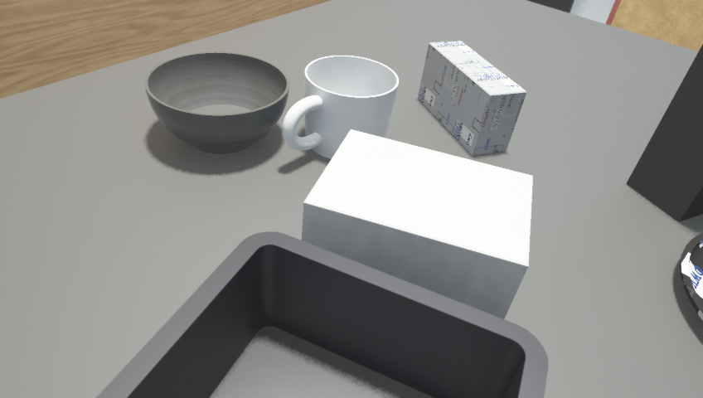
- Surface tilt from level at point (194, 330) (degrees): 90
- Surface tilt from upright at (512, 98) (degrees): 0
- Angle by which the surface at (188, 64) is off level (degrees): 83
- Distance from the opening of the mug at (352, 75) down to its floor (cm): 4.8
